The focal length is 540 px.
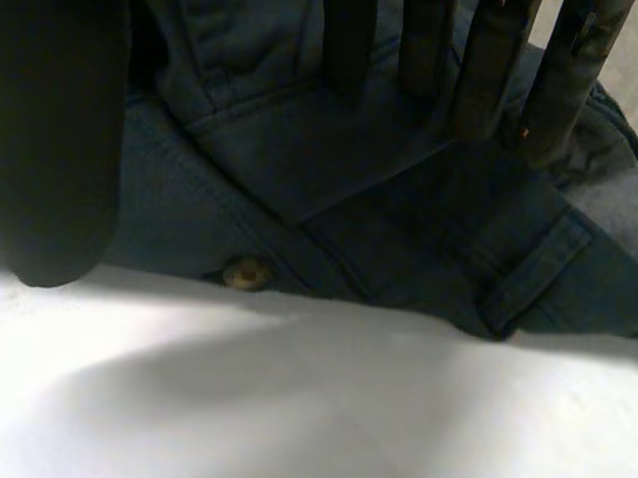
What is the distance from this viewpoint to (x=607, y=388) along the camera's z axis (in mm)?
210

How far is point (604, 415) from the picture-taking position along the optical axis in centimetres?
19.6

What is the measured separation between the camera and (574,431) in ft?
0.605

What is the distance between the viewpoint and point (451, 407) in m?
0.176

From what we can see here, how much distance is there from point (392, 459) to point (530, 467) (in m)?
0.046

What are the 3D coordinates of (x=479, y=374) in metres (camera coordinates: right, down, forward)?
(0.057, 0.048, 0.192)

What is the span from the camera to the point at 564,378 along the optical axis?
0.675 feet

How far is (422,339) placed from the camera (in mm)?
196

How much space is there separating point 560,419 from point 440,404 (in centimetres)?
4.7

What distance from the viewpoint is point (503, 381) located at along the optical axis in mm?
194

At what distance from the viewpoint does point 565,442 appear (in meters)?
0.179

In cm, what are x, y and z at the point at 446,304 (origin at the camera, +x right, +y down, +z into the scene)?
(4.9, 2.5, 20.9)

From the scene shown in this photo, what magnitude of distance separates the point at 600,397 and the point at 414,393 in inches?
3.25

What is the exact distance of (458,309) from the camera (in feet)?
0.688

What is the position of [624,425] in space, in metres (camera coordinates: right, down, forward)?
(0.112, 0.068, 0.195)
